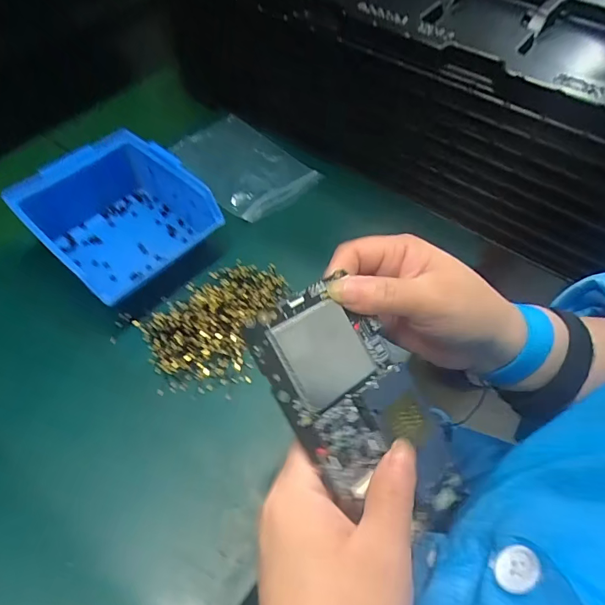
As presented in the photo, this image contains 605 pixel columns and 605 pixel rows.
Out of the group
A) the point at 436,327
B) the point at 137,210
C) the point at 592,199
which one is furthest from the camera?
the point at 137,210

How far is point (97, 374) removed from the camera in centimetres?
33.1

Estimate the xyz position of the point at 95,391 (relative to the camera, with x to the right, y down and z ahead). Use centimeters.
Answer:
(-15.5, 6.7, 32.1)

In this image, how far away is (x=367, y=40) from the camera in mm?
347

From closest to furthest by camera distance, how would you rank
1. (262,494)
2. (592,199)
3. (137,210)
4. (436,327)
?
(436,327)
(262,494)
(592,199)
(137,210)

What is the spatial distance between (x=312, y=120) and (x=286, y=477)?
0.389 metres

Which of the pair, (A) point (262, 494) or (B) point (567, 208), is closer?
(A) point (262, 494)

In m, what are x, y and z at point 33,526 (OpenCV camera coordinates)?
(-0.169, 0.140, 0.268)

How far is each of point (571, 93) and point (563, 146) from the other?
3.6cm

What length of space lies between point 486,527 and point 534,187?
0.266 m

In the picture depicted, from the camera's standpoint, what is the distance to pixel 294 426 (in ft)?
0.604

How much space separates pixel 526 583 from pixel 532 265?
290mm

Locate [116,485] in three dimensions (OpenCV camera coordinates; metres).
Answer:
(-0.124, 0.121, 0.284)

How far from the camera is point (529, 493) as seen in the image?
0.205 m

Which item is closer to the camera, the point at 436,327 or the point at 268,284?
the point at 436,327

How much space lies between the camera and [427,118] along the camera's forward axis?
36.7 centimetres

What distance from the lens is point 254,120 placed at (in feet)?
1.661

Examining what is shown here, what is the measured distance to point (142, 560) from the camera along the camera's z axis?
263 mm

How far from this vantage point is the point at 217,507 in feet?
0.915

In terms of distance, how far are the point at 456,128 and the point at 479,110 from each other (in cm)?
2.7

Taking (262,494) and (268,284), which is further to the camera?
(268,284)

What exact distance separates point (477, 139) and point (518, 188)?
5.5cm

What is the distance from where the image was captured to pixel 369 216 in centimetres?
45.0
